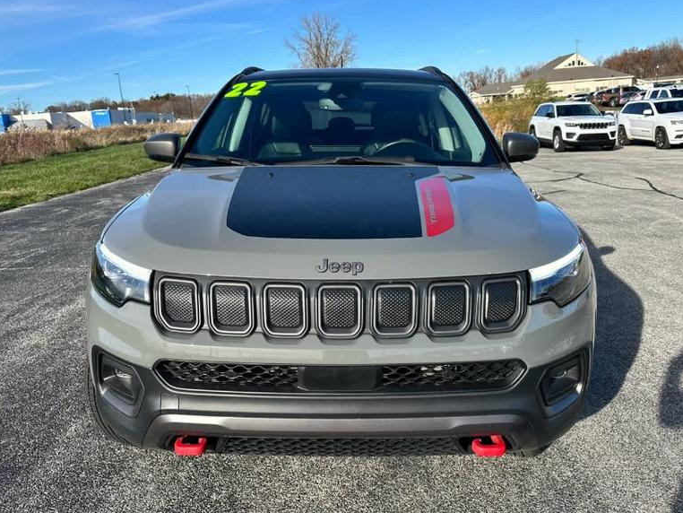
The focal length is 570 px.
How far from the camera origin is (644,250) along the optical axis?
241 inches

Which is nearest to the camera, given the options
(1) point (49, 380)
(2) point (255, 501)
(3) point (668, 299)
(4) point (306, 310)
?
(4) point (306, 310)

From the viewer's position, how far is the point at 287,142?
10.8 ft

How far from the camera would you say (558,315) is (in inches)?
79.6

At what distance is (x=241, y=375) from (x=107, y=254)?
27.9 inches

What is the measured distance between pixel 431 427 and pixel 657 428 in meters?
1.53

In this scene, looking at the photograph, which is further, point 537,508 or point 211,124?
point 211,124

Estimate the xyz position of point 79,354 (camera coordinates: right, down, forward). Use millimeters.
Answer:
(-1707, 639, 3690)

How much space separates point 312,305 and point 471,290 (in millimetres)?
534

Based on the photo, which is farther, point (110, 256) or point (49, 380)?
point (49, 380)

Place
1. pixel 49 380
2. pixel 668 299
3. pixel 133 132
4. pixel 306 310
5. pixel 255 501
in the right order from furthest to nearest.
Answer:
1. pixel 133 132
2. pixel 668 299
3. pixel 49 380
4. pixel 255 501
5. pixel 306 310

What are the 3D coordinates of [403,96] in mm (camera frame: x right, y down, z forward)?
(394, -1013, 3622)

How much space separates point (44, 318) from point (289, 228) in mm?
3167

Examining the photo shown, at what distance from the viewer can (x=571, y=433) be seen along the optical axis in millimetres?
2719

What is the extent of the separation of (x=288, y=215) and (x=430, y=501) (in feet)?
4.14

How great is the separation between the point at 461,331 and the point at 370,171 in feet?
3.75

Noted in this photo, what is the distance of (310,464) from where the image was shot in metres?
2.50

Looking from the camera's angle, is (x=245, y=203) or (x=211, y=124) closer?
(x=245, y=203)

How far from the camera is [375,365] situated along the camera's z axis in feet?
6.15

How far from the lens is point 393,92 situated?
3636 mm

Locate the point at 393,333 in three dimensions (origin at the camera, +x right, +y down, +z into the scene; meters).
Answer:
(0.17, 0.26, 1.89)

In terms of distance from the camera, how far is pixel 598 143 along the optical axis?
65.6ft

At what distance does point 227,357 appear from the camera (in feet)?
6.19
